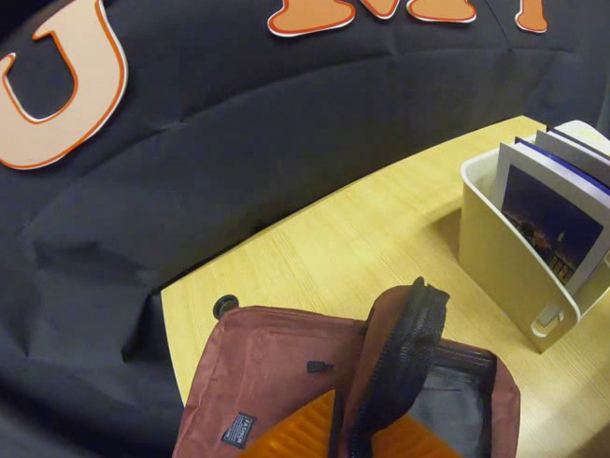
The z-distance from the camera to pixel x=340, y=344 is 331 mm.
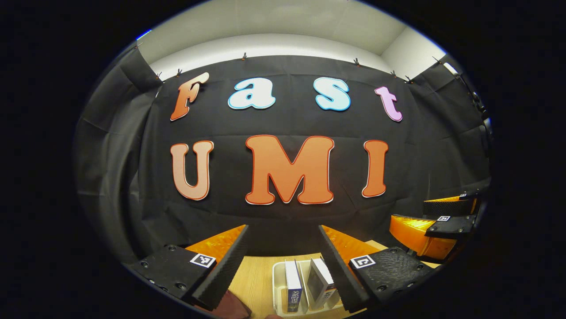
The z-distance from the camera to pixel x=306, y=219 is 564 mm.
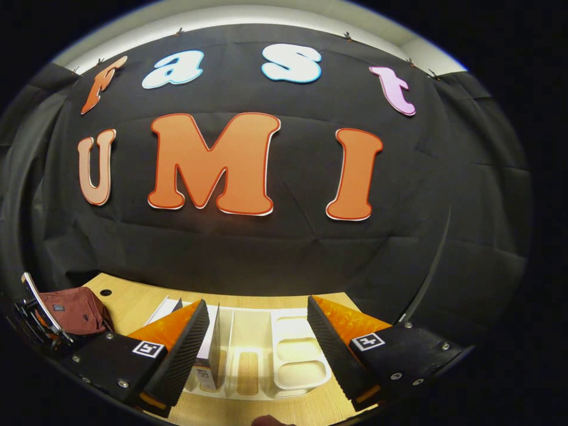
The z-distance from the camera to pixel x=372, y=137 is 164 mm.
